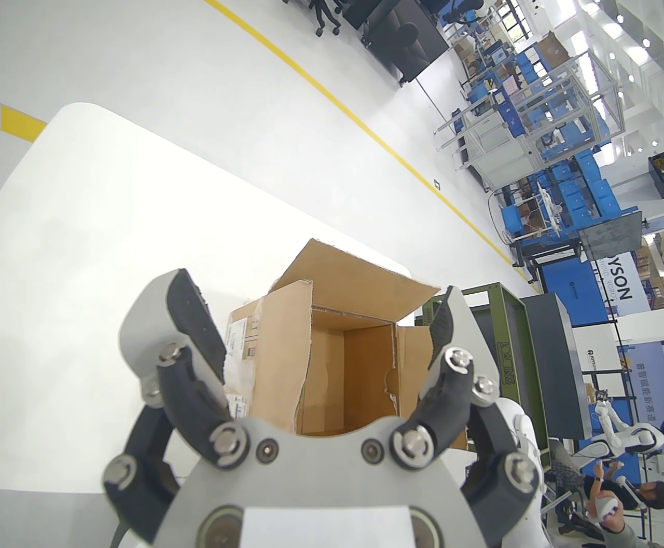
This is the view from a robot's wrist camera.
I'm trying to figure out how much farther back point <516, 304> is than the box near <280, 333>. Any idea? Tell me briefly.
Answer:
Approximately 2.9 ft.
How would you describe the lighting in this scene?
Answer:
The scene is brightly and fairly evenly lit.
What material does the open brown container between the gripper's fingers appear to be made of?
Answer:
Corrugated cardboard
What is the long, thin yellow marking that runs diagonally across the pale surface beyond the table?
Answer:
A floor line
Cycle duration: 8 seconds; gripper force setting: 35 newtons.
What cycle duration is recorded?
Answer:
The recorded cycle duration is 8 seconds.
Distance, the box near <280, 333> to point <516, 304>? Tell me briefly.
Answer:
roughly 4.3 ft
